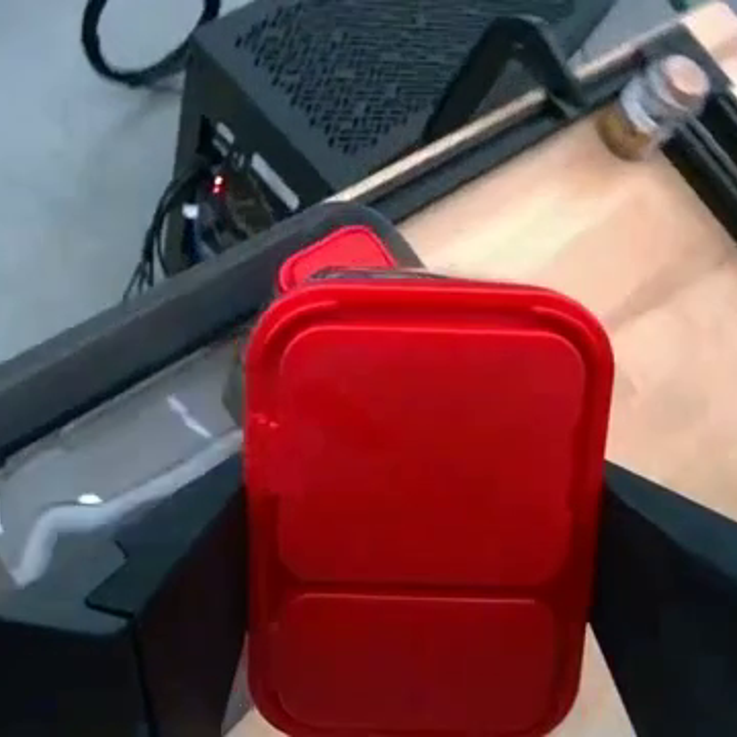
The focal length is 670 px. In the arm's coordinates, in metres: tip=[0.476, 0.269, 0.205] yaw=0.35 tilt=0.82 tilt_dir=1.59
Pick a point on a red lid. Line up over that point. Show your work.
Red lid: at (422, 410)
Where the gripper would land: (402, 490)
Error right in the picture ≈ -0.011 m, after correcting for the viewing angle (in raw pixels, the point is right of the landing spot)
Error up in the picture ≈ 0.003 m
Picture right, in the arm's axes = (cos(yaw), sin(yaw)) = (cos(0.35), sin(0.35)) = (0.939, 0.343)
Picture up, in the arm's axes = (-sin(yaw), cos(yaw)) = (-0.343, 0.939)
Move = error right × picture right + error up × picture up = -0.011 × (0.939, 0.343) + 0.003 × (-0.343, 0.939) = (-0.011, -0.001) m
New position = tip + move = (0.476, 0.269) + (-0.011, -0.001) = (0.465, 0.268) m
Length of the move = √((-0.011)² + (-0.001)²) = 0.011 m
Lined up before the move (within 0.02 m)? 0.011 < 0.02, so yes
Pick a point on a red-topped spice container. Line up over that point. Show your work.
Red-topped spice container: at (422, 510)
Where the gripper would land: (402, 490)
Error right in the picture ≈ -0.008 m, after correcting for the viewing angle (in raw pixels, the point is right of the landing spot)
Error up in the picture ≈ -0.008 m
Picture right, in the arm's axes = (cos(yaw), sin(yaw)) = (cos(0.35), sin(0.35)) = (0.939, 0.343)
Picture up, in the arm's axes = (-sin(yaw), cos(yaw)) = (-0.343, 0.939)
Move = error right × picture right + error up × picture up = -0.008 × (0.939, 0.343) + (-0.008) × (-0.343, 0.939) = (-0.005, -0.010) m
New position = tip + move = (0.476, 0.269) + (-0.005, -0.010) = (0.471, 0.259) m
Length of the move = √((-0.005)² + (-0.010)²) = 0.011 m
Lined up before the move (within 0.02 m)? 0.011 < 0.02, so yes
